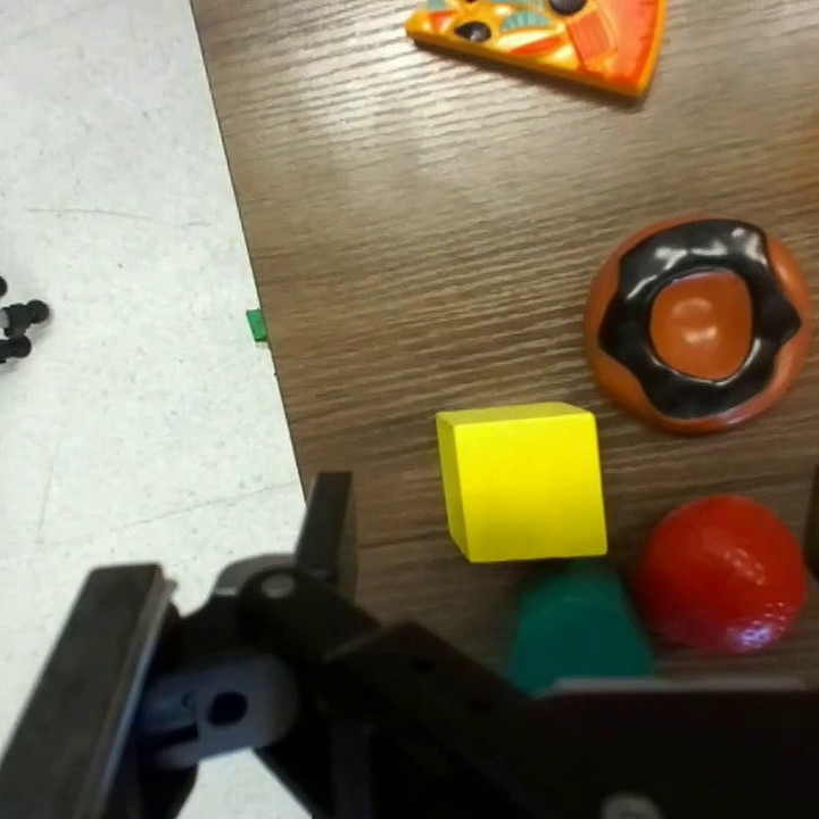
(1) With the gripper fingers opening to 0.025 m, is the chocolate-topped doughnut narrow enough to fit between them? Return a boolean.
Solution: false
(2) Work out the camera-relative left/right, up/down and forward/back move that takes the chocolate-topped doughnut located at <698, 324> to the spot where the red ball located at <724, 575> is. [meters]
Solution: 0.006 m to the right, 0.065 m down, 0.003 m back
